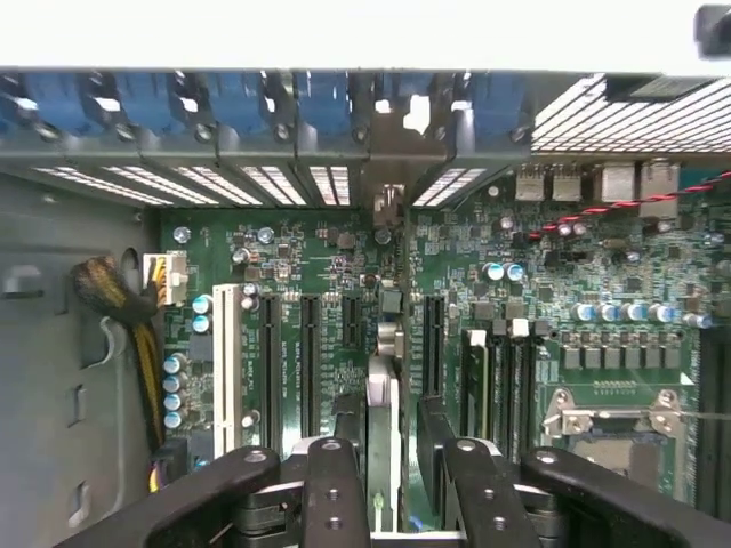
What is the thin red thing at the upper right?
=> Wire
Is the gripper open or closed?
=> The gripper is open, with a gap between its two black fingers.
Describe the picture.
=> A black two-fingered gripper reaches into an open computer case, around a card standing upright on a green circuit board with slots, capacitors and wires.
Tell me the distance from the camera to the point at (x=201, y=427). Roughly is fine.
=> 9 inches
